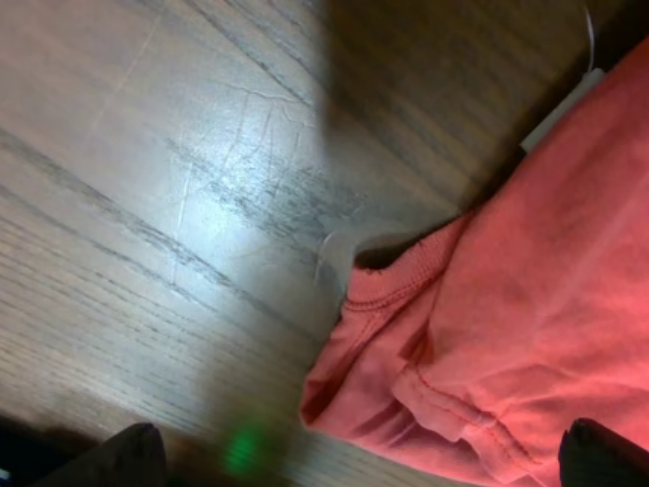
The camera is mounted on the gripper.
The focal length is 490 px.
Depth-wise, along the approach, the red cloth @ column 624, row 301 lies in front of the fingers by 7 cm.
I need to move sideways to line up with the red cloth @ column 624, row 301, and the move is 9 cm right.
